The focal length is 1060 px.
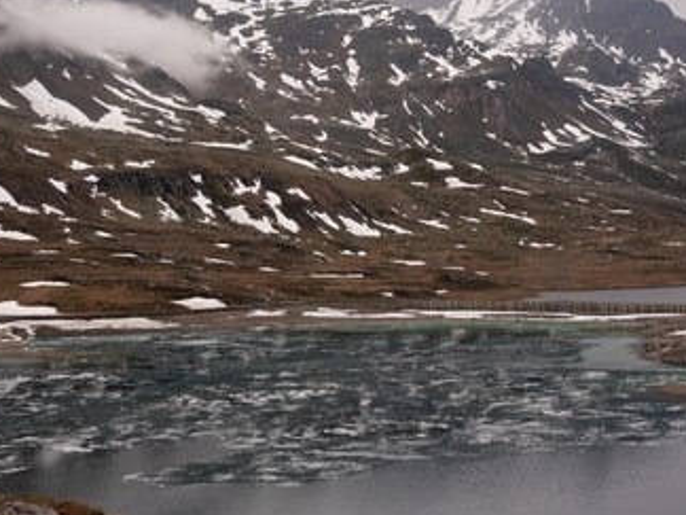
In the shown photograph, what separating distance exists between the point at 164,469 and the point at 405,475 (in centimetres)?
1706

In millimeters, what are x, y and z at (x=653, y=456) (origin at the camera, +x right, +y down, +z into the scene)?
(23413, 15009, 81424)

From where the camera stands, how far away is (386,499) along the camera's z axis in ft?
227

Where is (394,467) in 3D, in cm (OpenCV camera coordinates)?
(367, 1490, 7646)

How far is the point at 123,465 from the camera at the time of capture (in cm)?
7715

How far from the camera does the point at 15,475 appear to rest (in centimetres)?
7329

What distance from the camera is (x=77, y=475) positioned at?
2905 inches

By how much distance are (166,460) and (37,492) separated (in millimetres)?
11653

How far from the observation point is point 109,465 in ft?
253

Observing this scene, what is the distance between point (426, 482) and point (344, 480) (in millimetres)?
5620

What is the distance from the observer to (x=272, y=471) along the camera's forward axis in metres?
74.9

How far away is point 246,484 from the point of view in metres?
71.9

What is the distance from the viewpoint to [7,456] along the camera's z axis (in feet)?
259

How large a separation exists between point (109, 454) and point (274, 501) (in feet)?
59.4

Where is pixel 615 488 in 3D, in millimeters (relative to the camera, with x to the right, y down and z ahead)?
(18266, 15482, 72539)

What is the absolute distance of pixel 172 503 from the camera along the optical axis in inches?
2645
